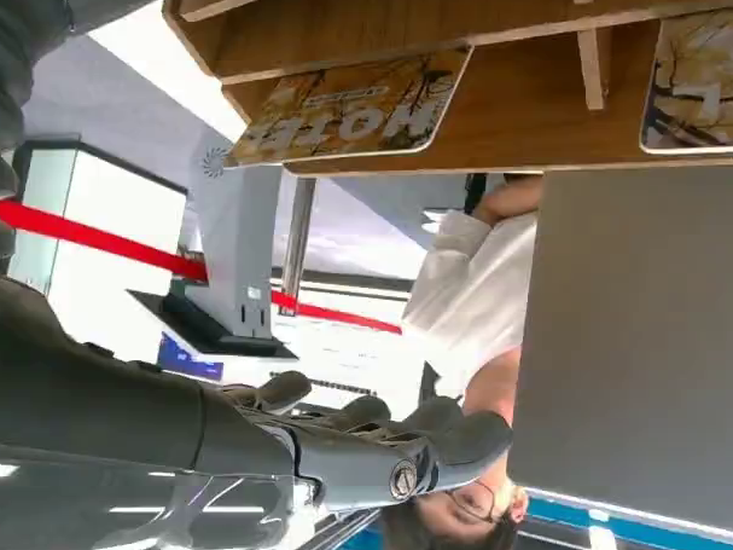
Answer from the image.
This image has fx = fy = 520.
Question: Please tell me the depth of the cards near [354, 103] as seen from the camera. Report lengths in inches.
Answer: about 5.1 inches

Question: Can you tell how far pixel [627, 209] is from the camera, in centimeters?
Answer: about 29.3 centimeters

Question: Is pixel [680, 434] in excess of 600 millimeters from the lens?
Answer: no

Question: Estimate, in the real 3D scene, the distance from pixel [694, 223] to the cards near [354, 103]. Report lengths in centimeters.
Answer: about 23.9 centimeters

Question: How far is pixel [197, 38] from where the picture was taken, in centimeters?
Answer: about 15.5 centimeters

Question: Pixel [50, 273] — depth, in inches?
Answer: about 112.0 inches

